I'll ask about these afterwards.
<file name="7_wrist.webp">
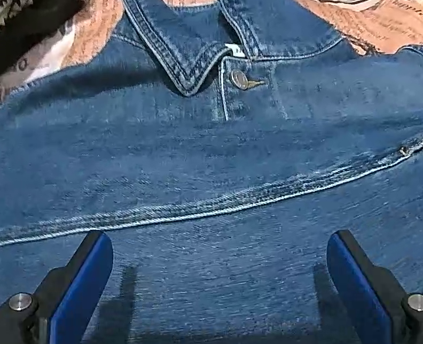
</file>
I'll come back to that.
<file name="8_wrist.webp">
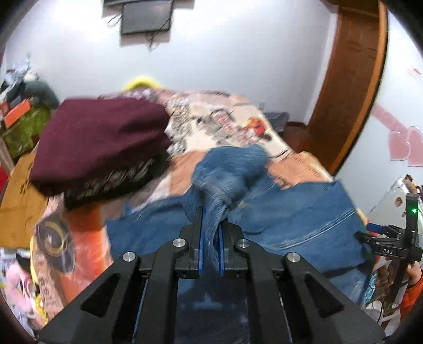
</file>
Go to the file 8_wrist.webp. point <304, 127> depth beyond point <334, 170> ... 100.2 centimetres
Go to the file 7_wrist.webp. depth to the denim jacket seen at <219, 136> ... 20.4 centimetres
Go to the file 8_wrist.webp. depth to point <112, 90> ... 109.1 centimetres
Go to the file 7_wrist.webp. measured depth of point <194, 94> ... 22.0 centimetres
